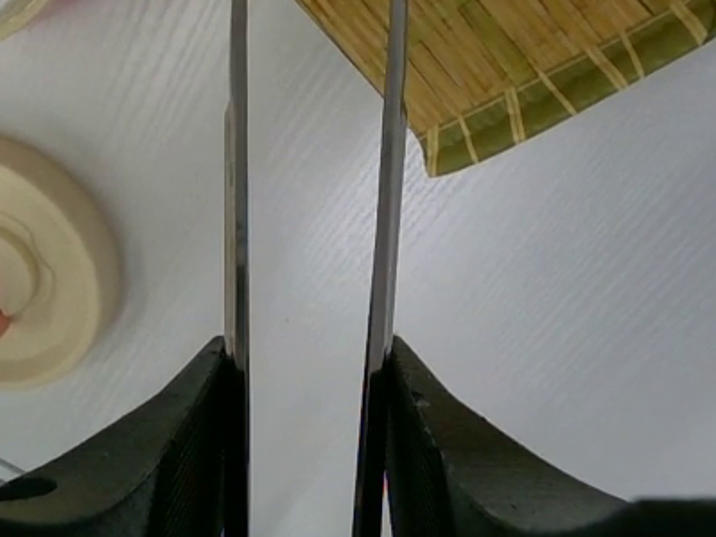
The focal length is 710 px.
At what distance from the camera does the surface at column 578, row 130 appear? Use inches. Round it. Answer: The surface at column 578, row 130 sits about 10 inches away.
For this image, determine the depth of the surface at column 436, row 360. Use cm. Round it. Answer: Approximately 31 centimeters.
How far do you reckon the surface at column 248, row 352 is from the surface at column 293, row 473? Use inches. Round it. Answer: Somewhere around 3 inches.
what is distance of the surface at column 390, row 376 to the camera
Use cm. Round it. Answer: Looks like 13 centimeters.
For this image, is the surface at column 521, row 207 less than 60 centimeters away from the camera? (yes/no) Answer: yes
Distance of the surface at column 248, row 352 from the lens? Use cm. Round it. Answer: I'd estimate 32 centimeters.
